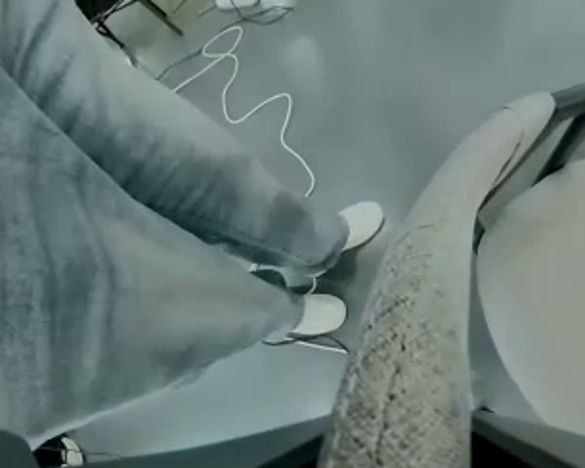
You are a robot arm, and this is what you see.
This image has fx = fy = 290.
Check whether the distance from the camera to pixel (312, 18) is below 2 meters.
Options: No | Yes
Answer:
Yes
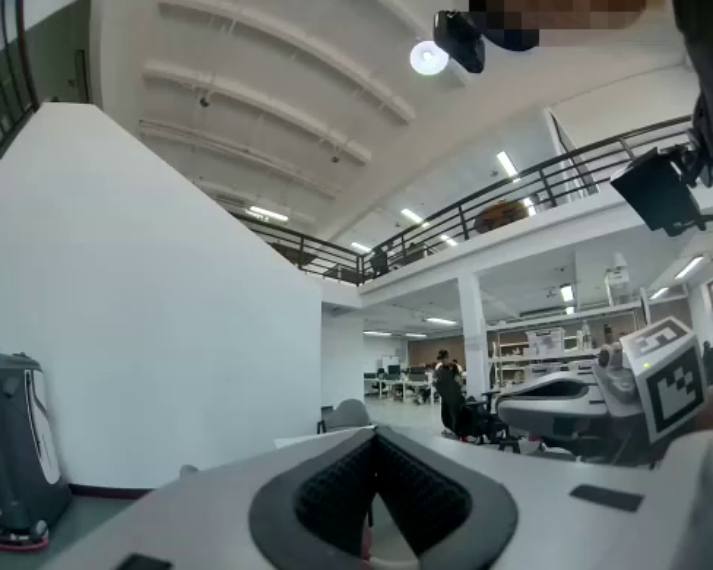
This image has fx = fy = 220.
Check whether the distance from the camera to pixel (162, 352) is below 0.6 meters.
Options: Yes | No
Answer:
No
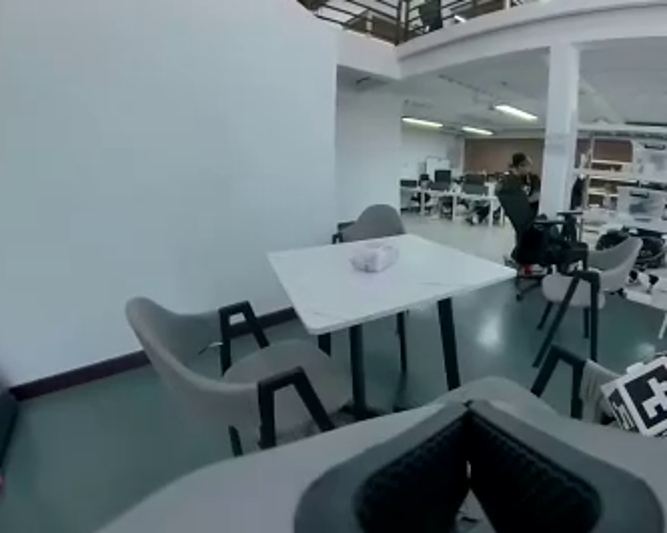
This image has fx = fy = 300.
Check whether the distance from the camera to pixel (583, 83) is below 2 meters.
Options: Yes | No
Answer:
No
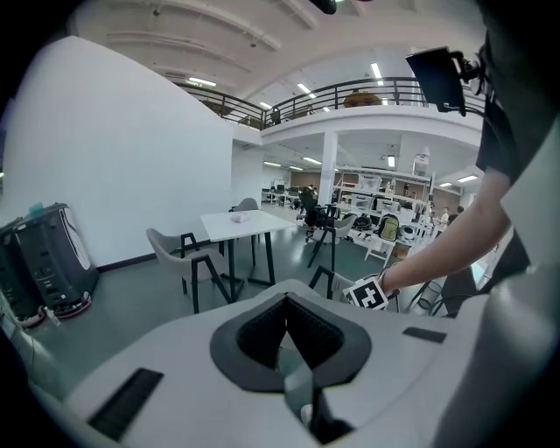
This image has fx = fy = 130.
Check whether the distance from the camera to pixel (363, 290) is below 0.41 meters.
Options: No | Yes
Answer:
Yes
